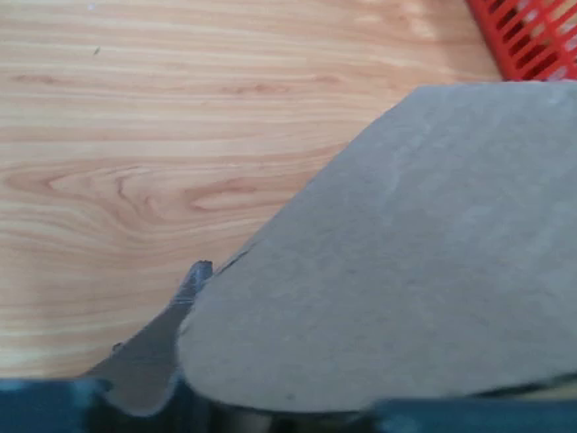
The photo places the spot at (65, 300) at a depth of 287mm.
The photo places the spot at (359, 25) at a depth of 485mm.
The photo places the spot at (123, 223) at a depth of 318mm.
The photo places the spot at (309, 95) at a depth of 425mm.
The photo places the spot at (225, 62) at a depth of 399mm.
